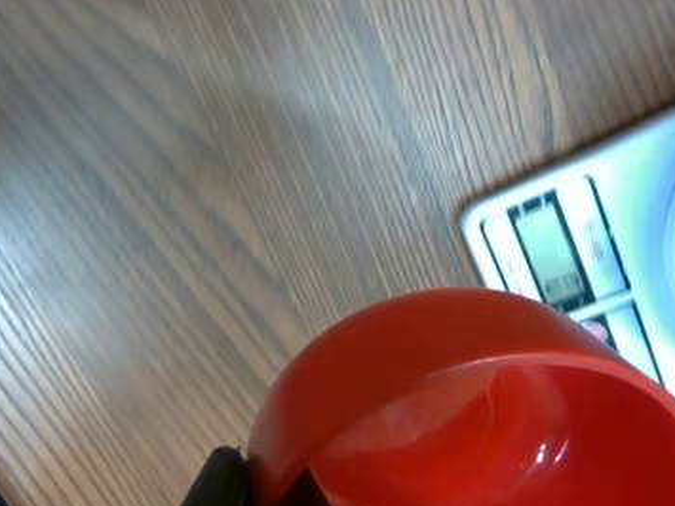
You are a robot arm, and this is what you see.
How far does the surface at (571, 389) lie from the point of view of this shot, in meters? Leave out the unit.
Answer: 0.107
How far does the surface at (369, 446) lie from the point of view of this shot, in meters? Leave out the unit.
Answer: 0.113
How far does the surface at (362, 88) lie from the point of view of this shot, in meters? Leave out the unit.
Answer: 0.300
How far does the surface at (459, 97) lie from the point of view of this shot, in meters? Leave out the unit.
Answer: 0.308
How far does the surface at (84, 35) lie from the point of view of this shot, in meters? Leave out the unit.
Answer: 0.275
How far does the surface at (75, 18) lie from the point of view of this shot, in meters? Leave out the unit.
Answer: 0.272
